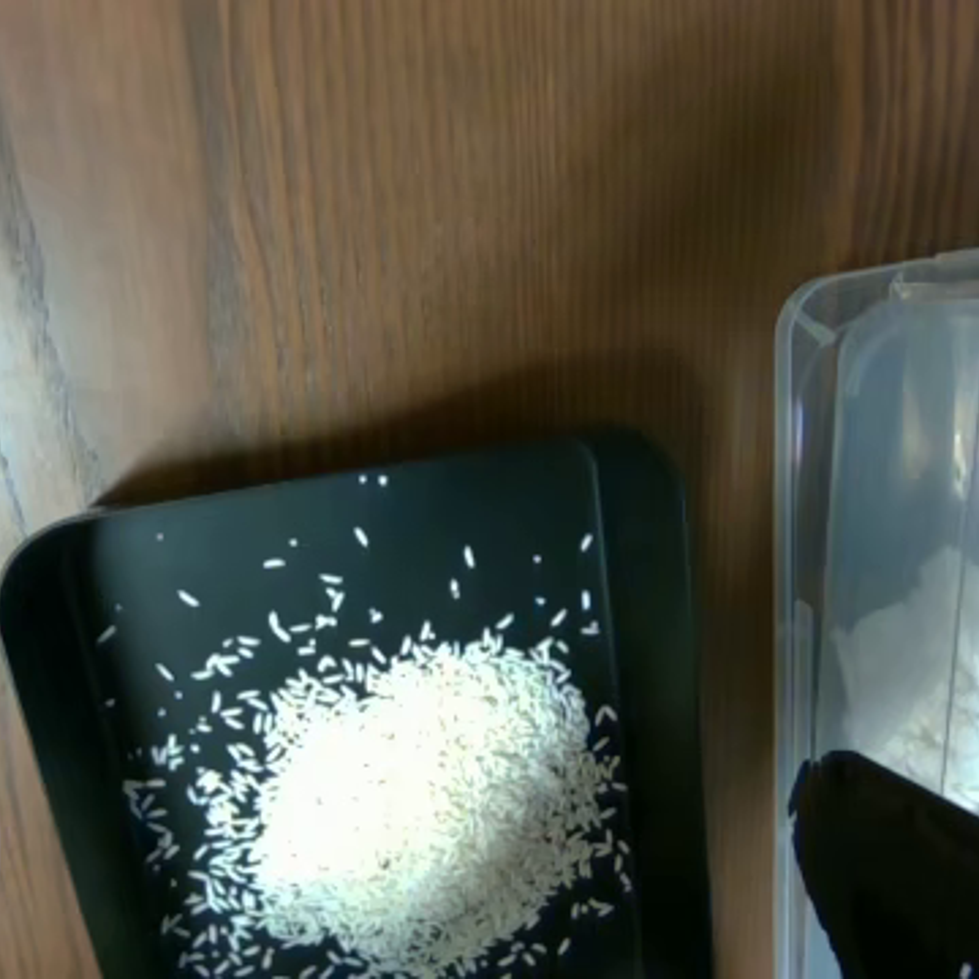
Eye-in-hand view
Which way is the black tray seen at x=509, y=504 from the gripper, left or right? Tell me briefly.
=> Hmm, right.
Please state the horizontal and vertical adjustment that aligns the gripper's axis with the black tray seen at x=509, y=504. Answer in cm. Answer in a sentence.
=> Go 3.9 cm right and 5.5 cm down.
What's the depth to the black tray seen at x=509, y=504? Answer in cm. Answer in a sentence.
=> The depth is 28.1 cm.
